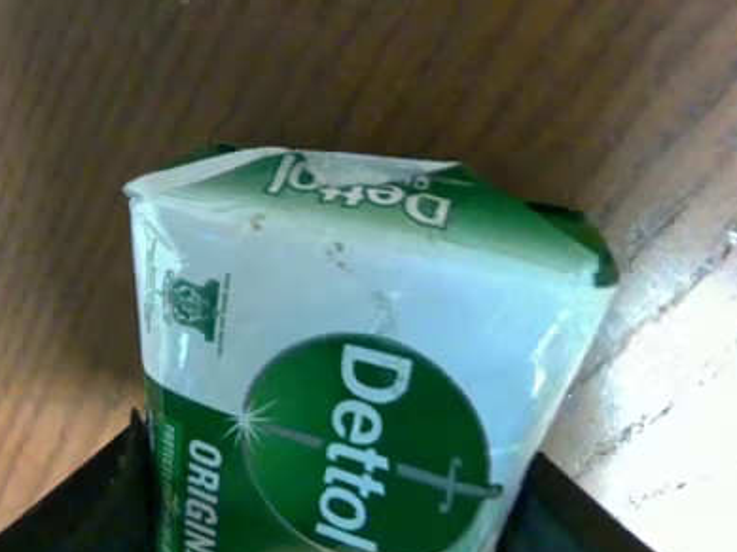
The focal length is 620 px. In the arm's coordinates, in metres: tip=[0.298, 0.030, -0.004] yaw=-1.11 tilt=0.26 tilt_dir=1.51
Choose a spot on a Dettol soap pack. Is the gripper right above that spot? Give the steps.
Dettol soap pack: at (345, 422)
Going straight down, the gripper lands at: (318, 473)
Error right in the picture: about 0.008 m
Error up in the picture: about 0.022 m
Picture right, in the arm's axes = (cos(yaw), sin(yaw)) = (cos(-1.11), sin(-1.11)) = (0.445, -0.896)
Picture up, in the arm's axes = (-sin(yaw), cos(yaw)) = (0.896, 0.445)
Move = error right * picture right + error up * picture up = 0.008 * (0.445, -0.896) + 0.022 * (0.896, 0.445) = (0.023, 0.003) m
Target = tip + move = (0.298, 0.030) + (0.023, 0.003) = (0.321, 0.033) m
Distance to move = sqrt(0.023^2 + 0.003^2) = 0.023 m
Lined up (within 0.02 m)? 0.023 >= 0.02, so no
